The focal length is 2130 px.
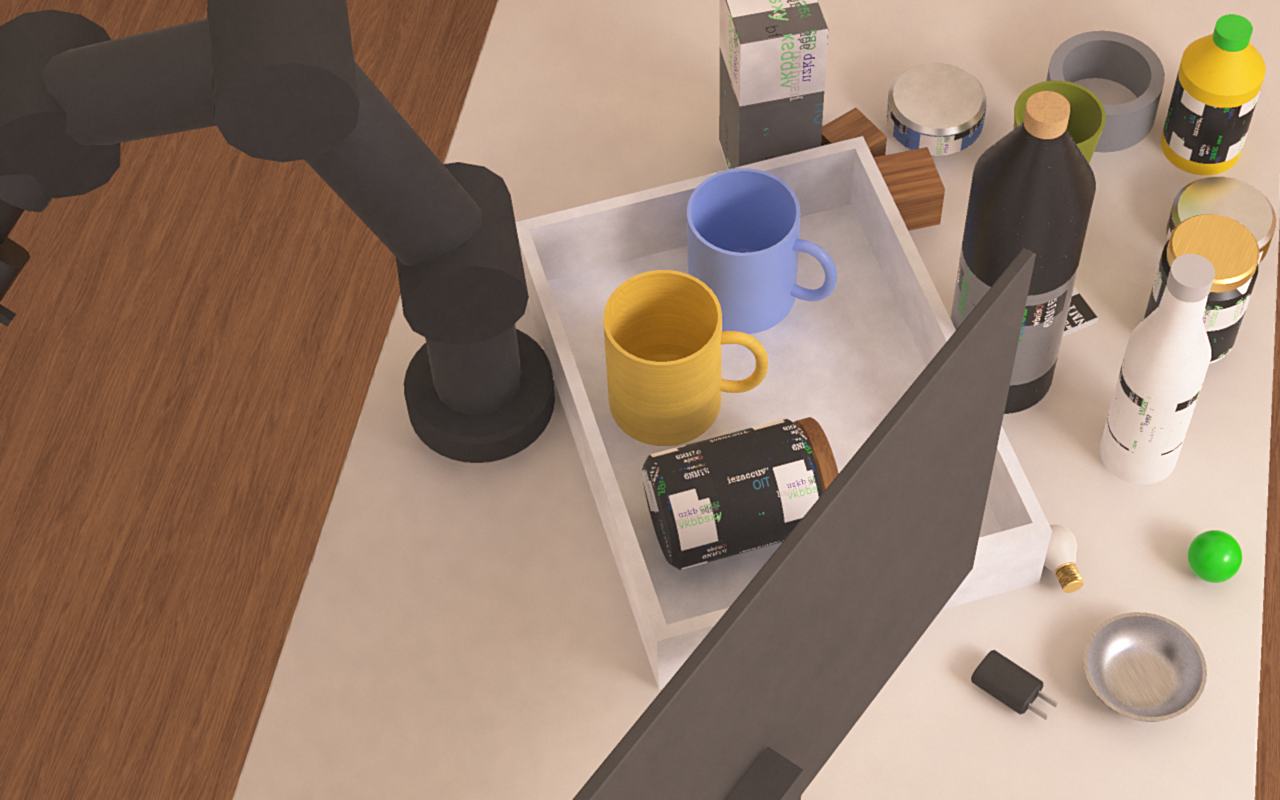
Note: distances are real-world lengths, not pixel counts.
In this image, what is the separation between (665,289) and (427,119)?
4.943 feet

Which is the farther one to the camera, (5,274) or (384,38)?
(384,38)

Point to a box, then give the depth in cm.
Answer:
(770, 78), 171.0 cm

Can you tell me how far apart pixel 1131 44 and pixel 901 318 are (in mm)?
339

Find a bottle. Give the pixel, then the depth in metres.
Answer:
(1160, 379), 1.545 metres

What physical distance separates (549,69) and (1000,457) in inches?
23.30

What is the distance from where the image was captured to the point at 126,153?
3076 millimetres

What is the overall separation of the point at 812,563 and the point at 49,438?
1885 mm

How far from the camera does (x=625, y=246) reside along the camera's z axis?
5.831 ft

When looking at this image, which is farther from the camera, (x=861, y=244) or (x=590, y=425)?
(x=861, y=244)

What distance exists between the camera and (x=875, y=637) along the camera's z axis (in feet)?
4.371

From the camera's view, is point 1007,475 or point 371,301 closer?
point 1007,475

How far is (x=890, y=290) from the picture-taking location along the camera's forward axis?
1768 millimetres

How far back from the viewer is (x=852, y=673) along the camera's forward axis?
1.329 m

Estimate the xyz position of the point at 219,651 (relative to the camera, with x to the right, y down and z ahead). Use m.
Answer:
(-0.515, 0.308, 2.612)

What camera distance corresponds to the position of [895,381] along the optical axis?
171.6 cm

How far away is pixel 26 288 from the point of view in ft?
9.648

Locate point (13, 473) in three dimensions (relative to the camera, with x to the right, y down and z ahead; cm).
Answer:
(-81.3, 9.5, 276.8)

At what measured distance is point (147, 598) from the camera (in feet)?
8.717
